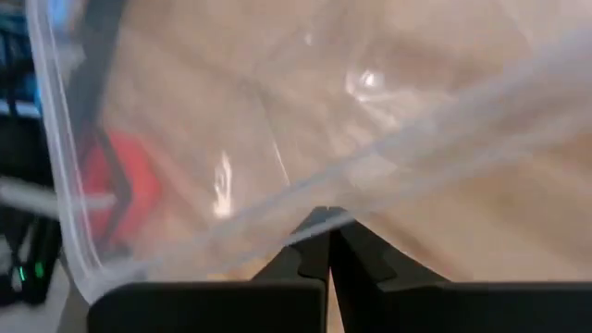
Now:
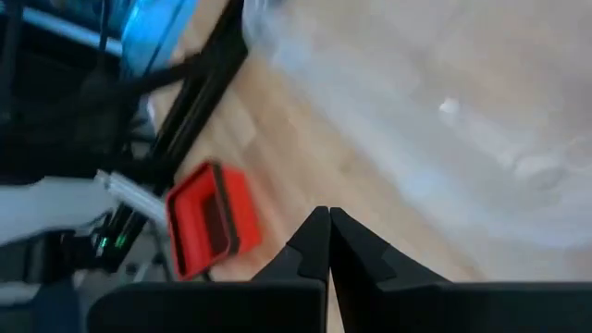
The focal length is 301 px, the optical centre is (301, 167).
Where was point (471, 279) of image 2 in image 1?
[316, 136]
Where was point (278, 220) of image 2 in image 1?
[174, 170]
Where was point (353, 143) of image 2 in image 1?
[214, 72]
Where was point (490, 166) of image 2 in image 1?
[306, 39]
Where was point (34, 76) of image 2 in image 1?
out of view
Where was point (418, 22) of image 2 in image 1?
out of view
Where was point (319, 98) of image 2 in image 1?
[182, 48]
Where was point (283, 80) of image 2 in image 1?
[153, 46]
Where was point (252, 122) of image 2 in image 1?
[137, 96]
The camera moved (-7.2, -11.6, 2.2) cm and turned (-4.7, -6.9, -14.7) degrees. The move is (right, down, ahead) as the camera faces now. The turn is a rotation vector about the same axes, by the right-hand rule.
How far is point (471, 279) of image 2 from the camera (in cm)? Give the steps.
Same point in image 1: (316, 136)
Lens distortion: small
Without the rotation = (316, 136) rotated by (4.7, 6.9, 14.7) degrees = (364, 120)
Shift in y = 120 - 279 = -159 px
Pixels from centre = 120 - 167 = -47 px
Depth = (focal length * move down - pixels from centre * move ahead) / shift = (301 * (-11.6) - (-47) * 2.2) / (-159) = (-3491.6 - (-103.4)) / (-159) = -3388.2 / (-159) = 21.3 cm
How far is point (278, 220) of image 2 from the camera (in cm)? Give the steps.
Same point in image 1: (174, 170)
Lens distortion: small
Without the rotation = (174, 170) rotated by (4.7, 6.9, 14.7) degrees = (220, 119)
Shift in y = 119 - 220 = -101 px
Pixels from centre = 119 - 167 = -48 px
Depth = (focal length * move down - pixels from centre * move ahead) / shift = (301 * (-11.6) - (-48) * 2.2) / (-101) = (-3491.6 - (-105.6)) / (-101) = -3386 / (-101) = 33.5 cm
